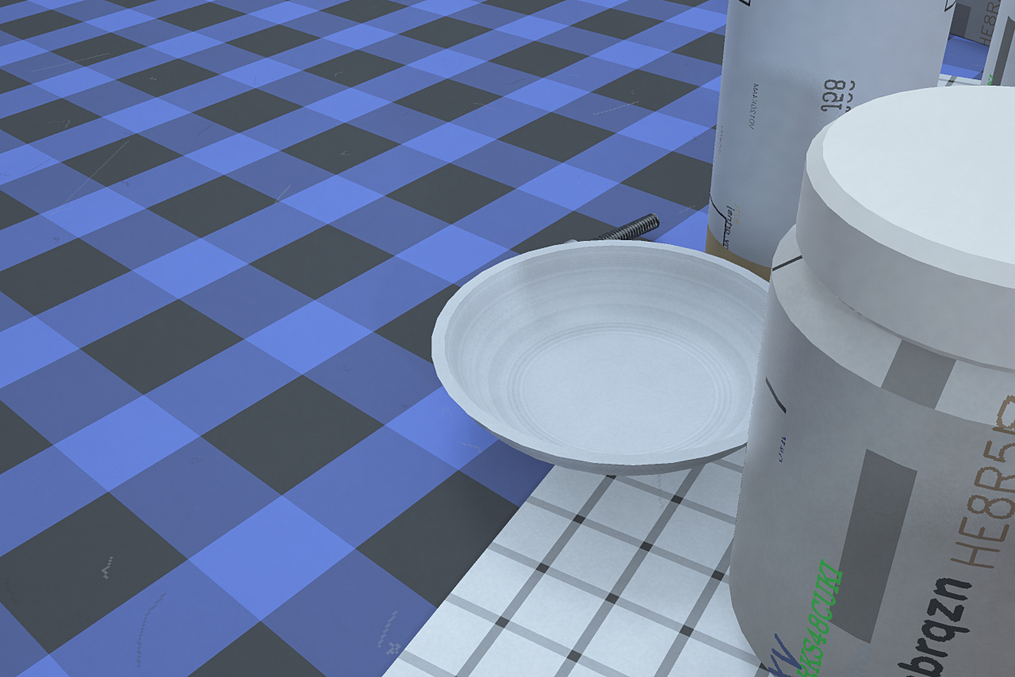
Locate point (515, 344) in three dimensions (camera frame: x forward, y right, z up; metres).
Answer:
(0.258, 0.002, -0.001)

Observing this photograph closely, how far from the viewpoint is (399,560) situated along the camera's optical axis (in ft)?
0.692

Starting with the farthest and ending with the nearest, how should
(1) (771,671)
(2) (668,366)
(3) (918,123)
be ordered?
(2) (668,366) > (1) (771,671) > (3) (918,123)

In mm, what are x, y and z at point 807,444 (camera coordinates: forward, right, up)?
(149, 43, -15)

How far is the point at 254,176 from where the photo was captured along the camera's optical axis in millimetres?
355

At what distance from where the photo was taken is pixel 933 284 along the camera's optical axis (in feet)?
0.407

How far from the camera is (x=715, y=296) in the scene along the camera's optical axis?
261 millimetres

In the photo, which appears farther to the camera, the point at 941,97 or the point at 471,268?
the point at 471,268

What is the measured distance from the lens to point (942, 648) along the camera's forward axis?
150 mm

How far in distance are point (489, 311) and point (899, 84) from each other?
0.110 metres

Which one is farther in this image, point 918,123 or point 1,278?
point 1,278

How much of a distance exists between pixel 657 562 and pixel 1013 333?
10.1 cm

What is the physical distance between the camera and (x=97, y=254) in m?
0.315

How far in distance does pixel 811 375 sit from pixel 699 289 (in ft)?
0.398

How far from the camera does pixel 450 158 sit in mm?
362

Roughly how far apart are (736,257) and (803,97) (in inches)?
1.95

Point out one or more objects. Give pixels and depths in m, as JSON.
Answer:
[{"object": "bowl", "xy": [607, 354], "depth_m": 0.258}]

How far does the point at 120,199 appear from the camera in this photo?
13.55 inches
